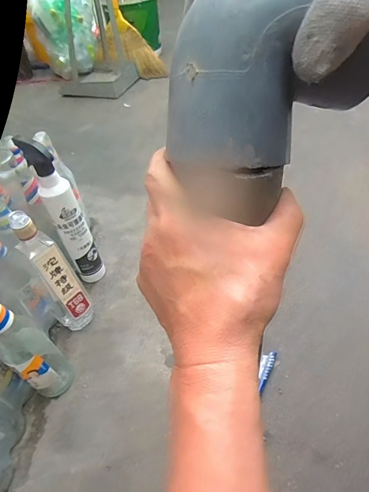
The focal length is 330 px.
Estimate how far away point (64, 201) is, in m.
0.640
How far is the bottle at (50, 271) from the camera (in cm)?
60.2
